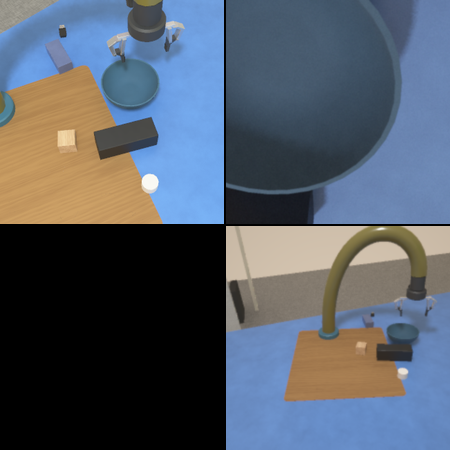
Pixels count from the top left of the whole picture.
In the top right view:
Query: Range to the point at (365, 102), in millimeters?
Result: 185mm
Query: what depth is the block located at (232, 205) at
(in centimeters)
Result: 22.4cm
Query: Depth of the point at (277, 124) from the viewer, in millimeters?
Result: 209mm
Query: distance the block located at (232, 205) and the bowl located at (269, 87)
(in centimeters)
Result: 8.3cm
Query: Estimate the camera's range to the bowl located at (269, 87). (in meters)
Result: 0.203m
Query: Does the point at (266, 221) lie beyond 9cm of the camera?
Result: yes
